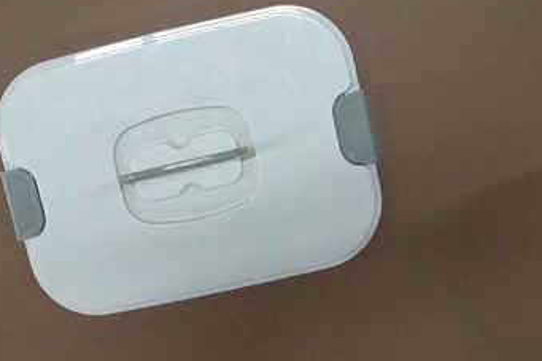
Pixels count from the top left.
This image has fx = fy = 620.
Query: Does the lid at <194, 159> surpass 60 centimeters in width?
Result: No
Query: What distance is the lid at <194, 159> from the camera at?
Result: About 54.4 centimeters
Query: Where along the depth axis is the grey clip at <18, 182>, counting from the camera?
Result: About 55.5 centimeters
